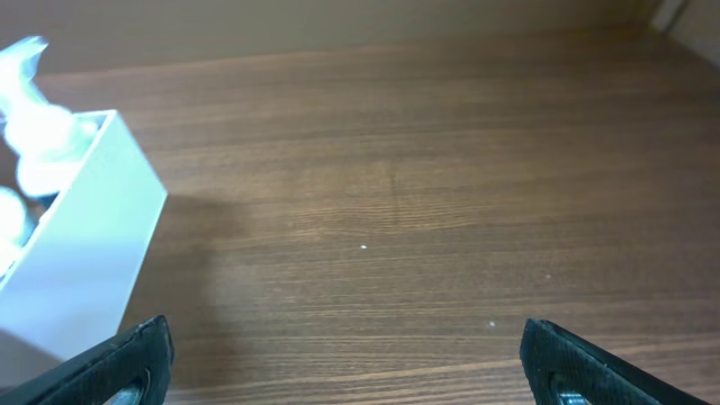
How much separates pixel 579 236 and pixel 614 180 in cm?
9.4

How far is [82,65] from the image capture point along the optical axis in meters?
0.573

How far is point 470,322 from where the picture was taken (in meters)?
0.273

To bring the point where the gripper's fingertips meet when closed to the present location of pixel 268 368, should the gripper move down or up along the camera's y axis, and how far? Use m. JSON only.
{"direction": "down", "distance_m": 0.083}

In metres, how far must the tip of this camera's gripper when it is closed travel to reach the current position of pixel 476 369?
0.193

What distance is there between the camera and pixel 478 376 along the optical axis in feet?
0.810

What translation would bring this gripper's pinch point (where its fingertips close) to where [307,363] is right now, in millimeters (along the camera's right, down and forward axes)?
(-34, 80, 162)

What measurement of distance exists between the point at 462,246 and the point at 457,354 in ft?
0.313

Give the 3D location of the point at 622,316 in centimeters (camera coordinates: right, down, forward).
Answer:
(19.9, 8.6, 27.0)

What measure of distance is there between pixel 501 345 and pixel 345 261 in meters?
0.135

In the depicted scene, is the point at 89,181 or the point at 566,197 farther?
the point at 566,197

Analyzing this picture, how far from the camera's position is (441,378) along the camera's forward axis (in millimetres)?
247

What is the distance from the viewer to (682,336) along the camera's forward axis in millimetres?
258

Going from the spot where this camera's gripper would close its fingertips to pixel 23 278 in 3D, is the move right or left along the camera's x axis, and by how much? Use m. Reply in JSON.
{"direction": "left", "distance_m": 0.185}

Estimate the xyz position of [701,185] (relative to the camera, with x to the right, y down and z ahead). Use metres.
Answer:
(0.340, -0.016, 0.357)

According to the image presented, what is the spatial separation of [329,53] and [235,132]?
0.742ft

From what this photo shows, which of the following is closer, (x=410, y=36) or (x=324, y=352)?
(x=324, y=352)

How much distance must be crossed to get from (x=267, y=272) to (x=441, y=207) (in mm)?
172

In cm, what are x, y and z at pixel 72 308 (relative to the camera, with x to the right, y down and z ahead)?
(-18.5, 7.0, 23.6)

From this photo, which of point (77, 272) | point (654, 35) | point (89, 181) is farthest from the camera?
point (654, 35)

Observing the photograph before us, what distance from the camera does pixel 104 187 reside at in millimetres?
277

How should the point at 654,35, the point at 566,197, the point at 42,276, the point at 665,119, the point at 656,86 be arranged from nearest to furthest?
1. the point at 42,276
2. the point at 566,197
3. the point at 665,119
4. the point at 656,86
5. the point at 654,35

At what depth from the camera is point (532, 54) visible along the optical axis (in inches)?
21.79

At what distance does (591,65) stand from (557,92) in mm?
101

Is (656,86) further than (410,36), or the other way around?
(410,36)

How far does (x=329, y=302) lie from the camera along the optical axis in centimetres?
28.9

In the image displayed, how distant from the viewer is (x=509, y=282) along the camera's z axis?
293 mm
